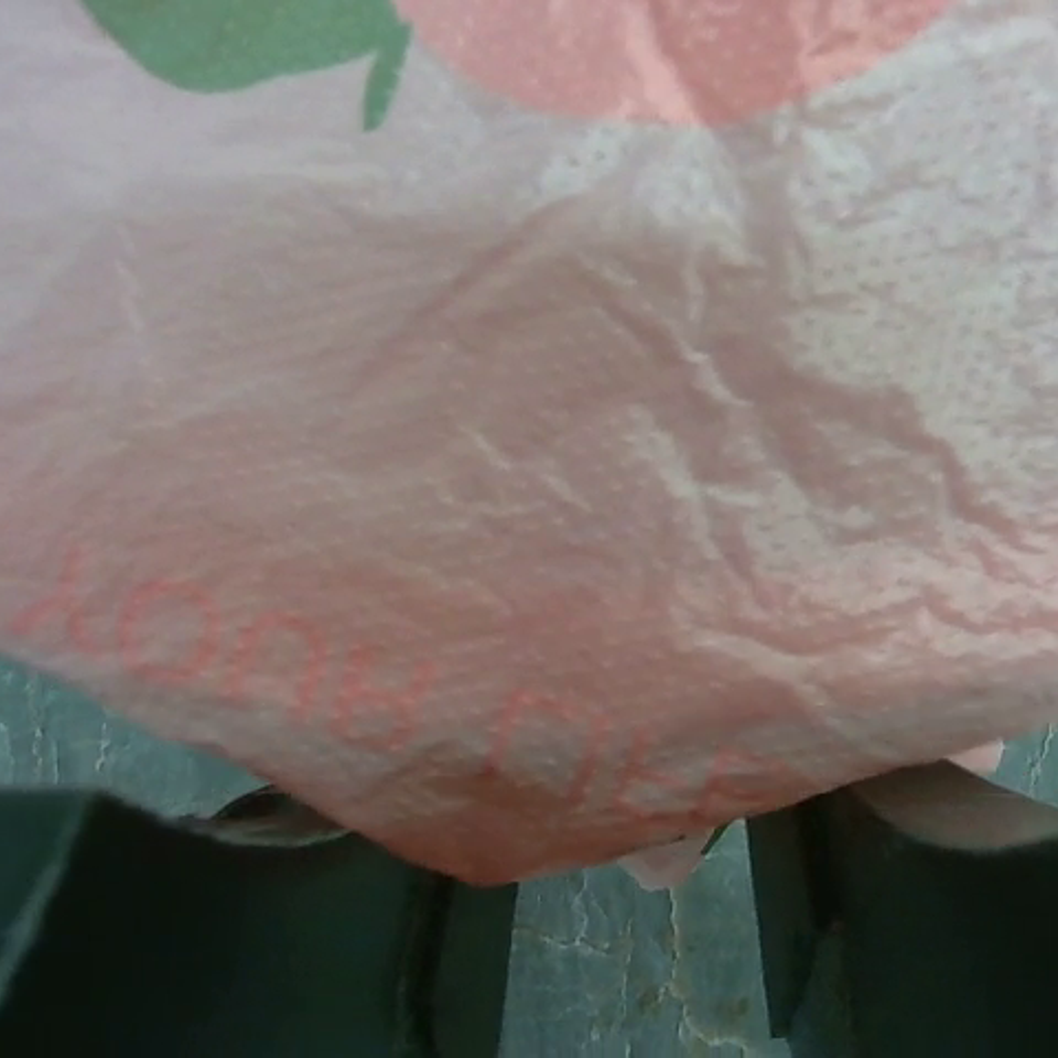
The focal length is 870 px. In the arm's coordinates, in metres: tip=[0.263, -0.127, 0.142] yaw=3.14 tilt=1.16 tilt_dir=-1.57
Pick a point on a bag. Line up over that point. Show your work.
Bag: pixel (635, 441)
Spot straight below the gripper: (637, 639)
Error right in the picture ~ 0.001 m
Error up in the picture ~ 0.000 m
Picture right, in the arm's axes = (cos(yaw), sin(yaw)) = (cos(3.14), sin(3.14)) = (-1.000, 0.002)
Picture up, in the arm's axes = (-sin(yaw), cos(yaw)) = (-0.002, -1.000)
Move = error right * picture right + error up * picture up = 0.001 * (-1.000, 0.002) + 0.000 * (-0.002, -1.000) = (-0.001, 0.000) m
New position = tip + move = (0.263, -0.127) + (-0.001, 0.000) = (0.262, -0.127) m
Length of the move = sqrt((-0.001)**2 + 0.000**2) = 0.001 m
Lined up before moving (within 0.02 m)? 0.001 < 0.02, so yes
